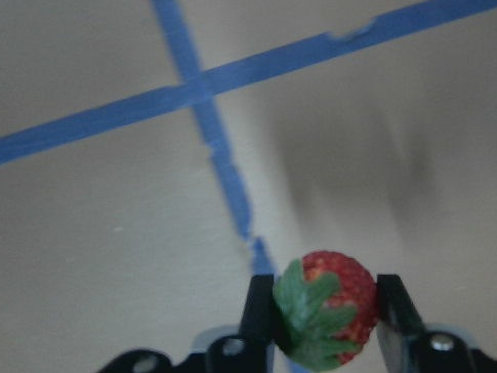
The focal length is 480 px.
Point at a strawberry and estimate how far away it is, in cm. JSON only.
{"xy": [324, 295], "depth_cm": 12.8}
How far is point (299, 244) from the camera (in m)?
0.193
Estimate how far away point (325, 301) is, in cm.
12.8
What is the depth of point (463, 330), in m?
0.198
